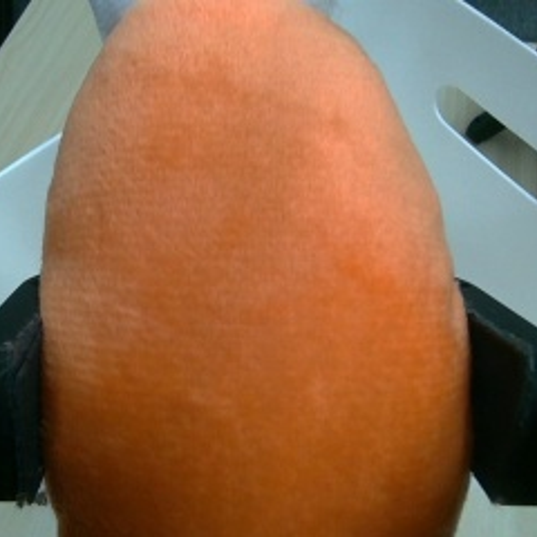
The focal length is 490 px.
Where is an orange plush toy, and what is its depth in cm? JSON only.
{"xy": [256, 383], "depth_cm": 6.4}
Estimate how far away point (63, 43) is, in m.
0.438
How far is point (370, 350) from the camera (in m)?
0.066
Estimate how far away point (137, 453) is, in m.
0.065
